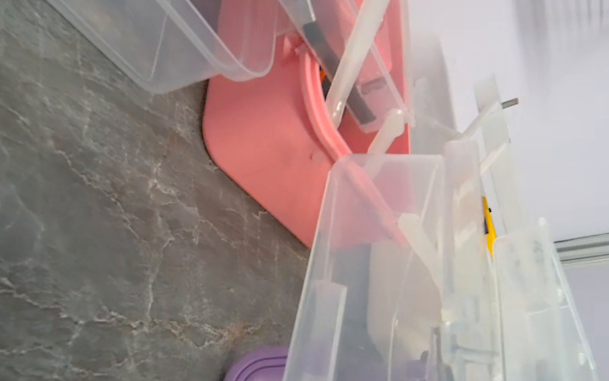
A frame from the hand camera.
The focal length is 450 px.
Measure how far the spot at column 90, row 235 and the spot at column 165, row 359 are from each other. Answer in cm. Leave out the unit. 6.0
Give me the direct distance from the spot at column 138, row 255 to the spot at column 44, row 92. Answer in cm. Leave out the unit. 6.8
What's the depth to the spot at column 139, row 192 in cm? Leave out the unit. 19.5
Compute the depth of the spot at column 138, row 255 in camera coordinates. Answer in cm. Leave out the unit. 18.6
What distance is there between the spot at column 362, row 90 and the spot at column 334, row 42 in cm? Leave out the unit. 3.1
